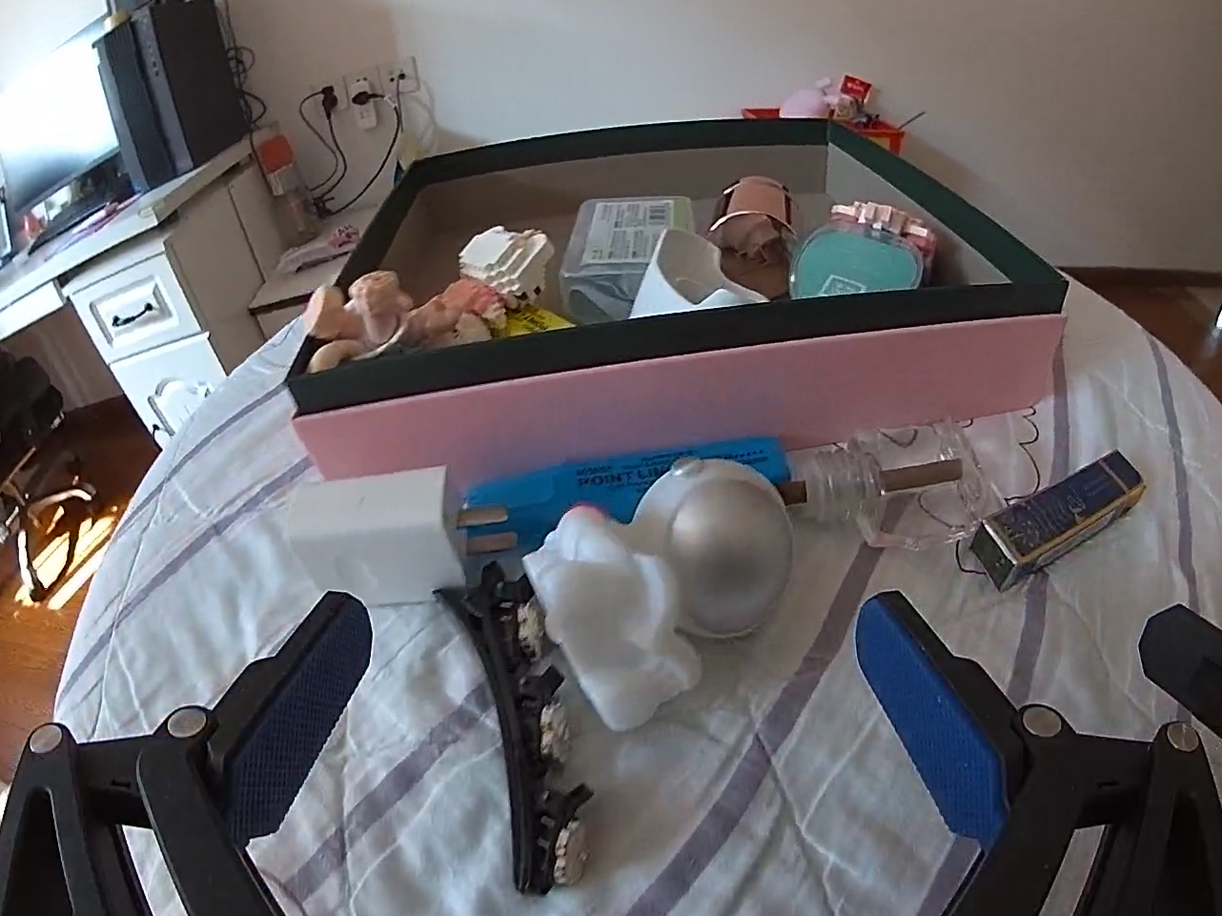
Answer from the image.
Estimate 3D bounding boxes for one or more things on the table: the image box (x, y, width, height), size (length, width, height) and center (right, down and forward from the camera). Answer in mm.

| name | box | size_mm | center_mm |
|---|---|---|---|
| white plastic figurine | [523, 505, 179, 226] | [38, 26, 44] | [0, 40, 130] |

